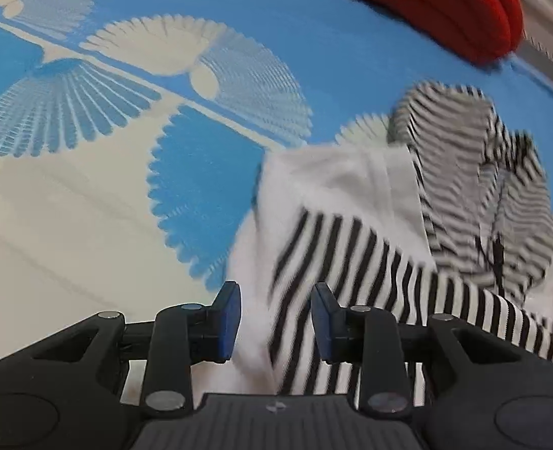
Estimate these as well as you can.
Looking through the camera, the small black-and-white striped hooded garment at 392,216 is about 34 centimetres away.
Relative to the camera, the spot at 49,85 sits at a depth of 30 centimetres.
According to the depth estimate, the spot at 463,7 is 51 centimetres from the camera.
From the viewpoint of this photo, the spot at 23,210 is 24 centimetres away.
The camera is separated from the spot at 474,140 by 41 centimetres.
